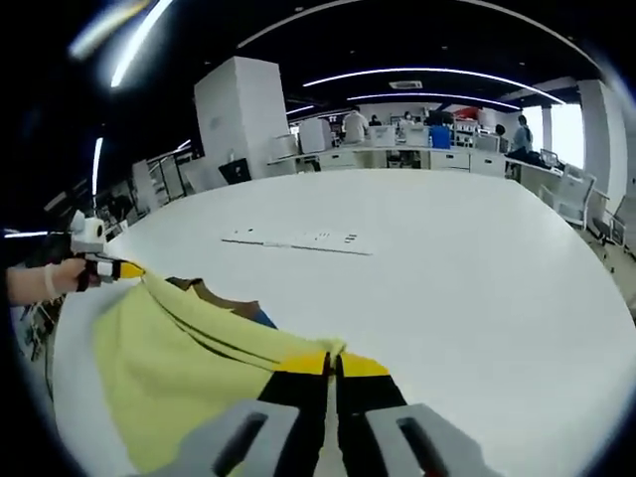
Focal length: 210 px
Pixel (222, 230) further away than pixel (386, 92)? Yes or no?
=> No.
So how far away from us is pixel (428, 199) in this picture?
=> 40.4 centimetres.
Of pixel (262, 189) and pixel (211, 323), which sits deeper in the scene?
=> Pixel (262, 189).
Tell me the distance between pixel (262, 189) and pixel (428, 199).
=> 60.1 centimetres.
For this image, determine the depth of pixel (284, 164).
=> 270.4 centimetres.
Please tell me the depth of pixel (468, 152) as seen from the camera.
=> 149.0 centimetres.
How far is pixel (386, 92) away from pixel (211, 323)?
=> 686.2 centimetres.
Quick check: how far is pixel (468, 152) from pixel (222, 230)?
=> 208.7 centimetres.
